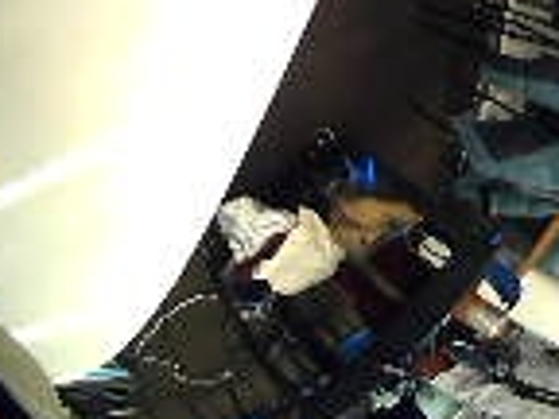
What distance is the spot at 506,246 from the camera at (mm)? 2418 millimeters
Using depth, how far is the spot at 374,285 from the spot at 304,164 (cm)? 67.5 centimeters
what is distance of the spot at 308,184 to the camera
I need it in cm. 111.1 centimeters
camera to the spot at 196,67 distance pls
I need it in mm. 118 millimeters
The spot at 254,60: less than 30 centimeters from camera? Yes
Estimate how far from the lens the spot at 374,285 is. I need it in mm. 1461 millimeters
